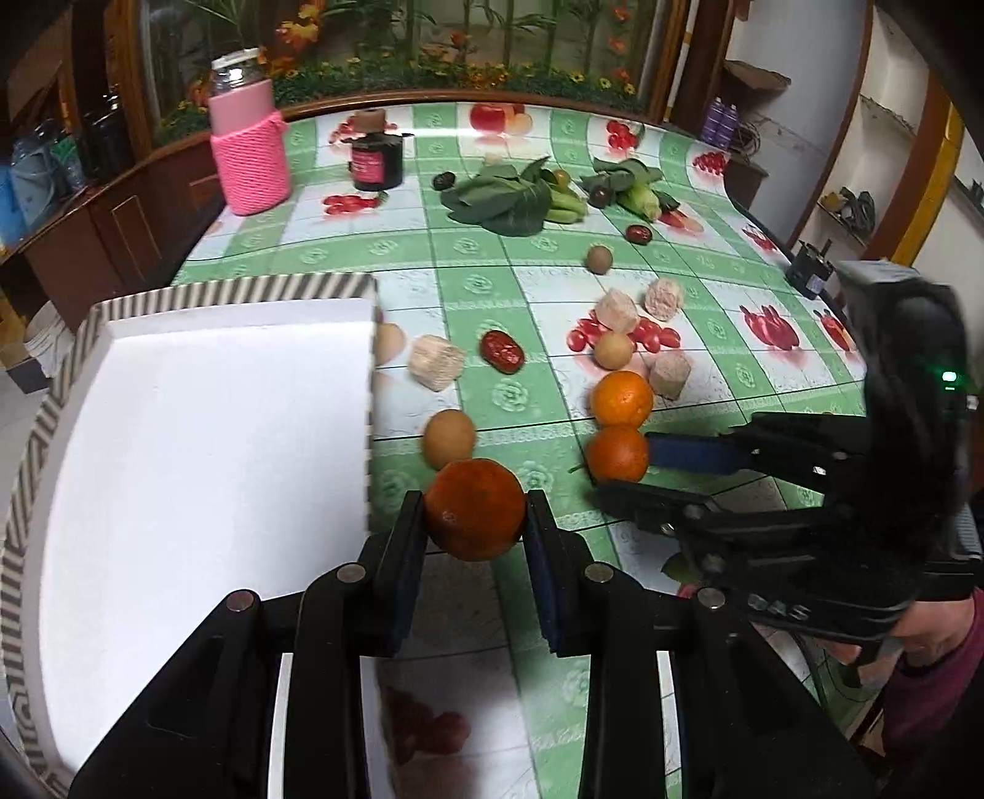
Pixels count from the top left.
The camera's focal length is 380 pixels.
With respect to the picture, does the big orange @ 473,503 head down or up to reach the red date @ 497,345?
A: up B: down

A

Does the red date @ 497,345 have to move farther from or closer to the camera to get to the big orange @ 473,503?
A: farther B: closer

B

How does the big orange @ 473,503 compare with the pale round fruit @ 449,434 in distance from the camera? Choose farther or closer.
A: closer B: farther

A

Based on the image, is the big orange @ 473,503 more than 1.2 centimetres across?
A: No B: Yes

B

